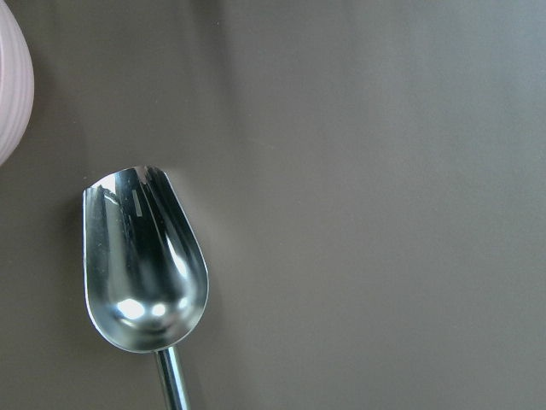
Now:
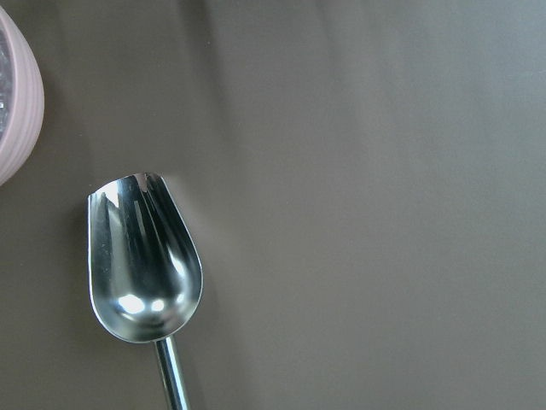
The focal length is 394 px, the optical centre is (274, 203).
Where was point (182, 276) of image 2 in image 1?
[185, 277]
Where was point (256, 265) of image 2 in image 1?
[264, 267]
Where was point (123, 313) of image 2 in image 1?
[122, 319]
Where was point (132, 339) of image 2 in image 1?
[132, 348]
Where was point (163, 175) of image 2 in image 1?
[165, 168]
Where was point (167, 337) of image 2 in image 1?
[170, 347]
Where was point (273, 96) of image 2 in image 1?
[287, 85]
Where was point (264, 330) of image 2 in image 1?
[272, 336]
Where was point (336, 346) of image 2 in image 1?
[347, 353]
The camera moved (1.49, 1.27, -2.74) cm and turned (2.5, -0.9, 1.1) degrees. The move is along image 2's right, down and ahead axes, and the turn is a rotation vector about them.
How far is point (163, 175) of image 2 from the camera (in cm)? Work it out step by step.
In image 1: (165, 168)
Lens distortion: small
With the camera's turn undone = (165, 168) rotated by (-2.5, 0.9, -1.1) degrees = (171, 187)
Disparity in y = 187 - 175 = 12 px
Pixels from centre = 187 - 203 = -16 px
Depth = (focal length · move down - pixels from centre · move ahead) / disparity = (394 · 1.27 - (-16) · (-2.74)) / 12 = (500.38 - 43.84) / 12 = 456.54 / 12 = 38.0 cm
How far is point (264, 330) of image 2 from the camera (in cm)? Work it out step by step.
In image 1: (272, 336)
Lens distortion: small
With the camera's turn undone = (272, 336) rotated by (-2.5, 0.9, -1.1) degrees = (281, 355)
Disparity in y = 355 - 330 = 25 px
Pixels from centre = 355 - 203 = 152 px
Depth = (focal length · move down - pixels from centre · move ahead) / disparity = (394 · 1.27 - 152 · (-2.74)) / 25 = (500.38 - (-416.48)) / 25 = 916.86 / 25 = 36.7 cm
